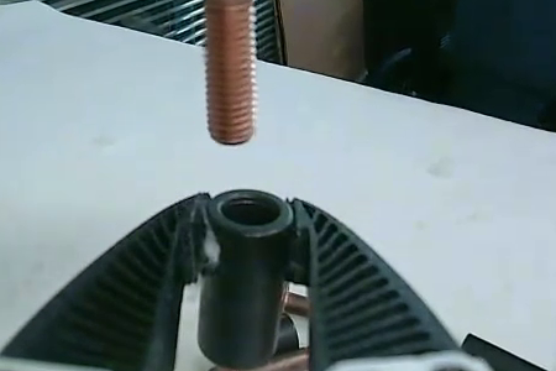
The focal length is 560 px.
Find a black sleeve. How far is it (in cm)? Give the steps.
Pixel: (244, 277)
Endpoints: (244, 370), (251, 191)
Span in pixels = √((251 − 244)² + (370 − 191)²) = 179 px
Physical span ≈ 4.2 cm
Distance = focal length × physical span / span in pixels = 560 × 4.2 / 179 = 13.1 cm
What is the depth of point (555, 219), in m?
0.342
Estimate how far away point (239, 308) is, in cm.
12.5
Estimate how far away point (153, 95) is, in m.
0.492
